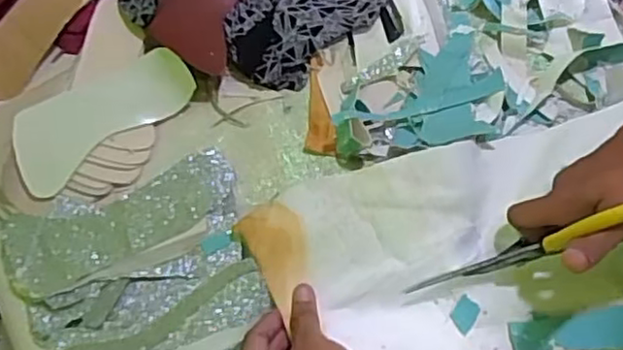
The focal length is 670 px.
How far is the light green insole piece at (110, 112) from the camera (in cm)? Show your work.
Endpoints: (17, 169), (180, 58)
Real size ≈ 17.1 cm
Apparent size = √((180 − 17)² + (169 − 58)²) = 197 px
Depth = focal length × real size / apparent size = 670 × 17.1 / 197 = 58.2 cm
